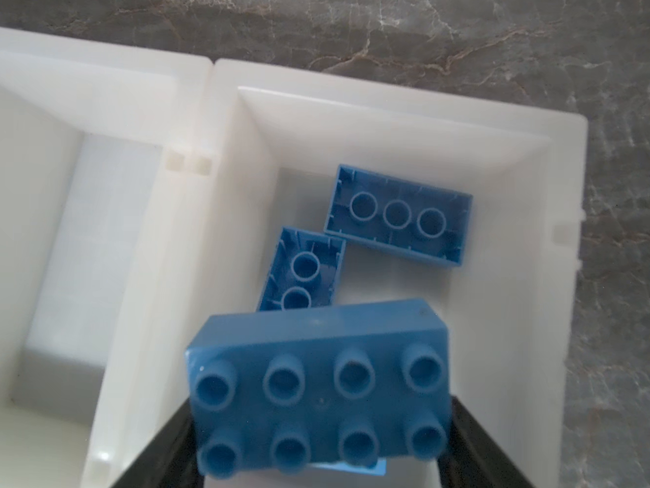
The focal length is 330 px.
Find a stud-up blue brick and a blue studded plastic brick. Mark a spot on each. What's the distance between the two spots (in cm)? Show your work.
Stud-up blue brick: pixel (322, 384), depth: about 7.2 cm
Blue studded plastic brick: pixel (404, 217), depth: about 15.2 cm
Gap across the image: about 5.0 cm
Depth gap = 15.2 - 7.2 = 8.0 cm
Distance = sqrt(gap across the image^2 + depth gap^2) = sqrt(5.0^2 + 8.0^2) = 9.4 cm
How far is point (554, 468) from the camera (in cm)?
8.7
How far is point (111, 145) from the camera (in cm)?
19.2
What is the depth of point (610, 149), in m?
0.17
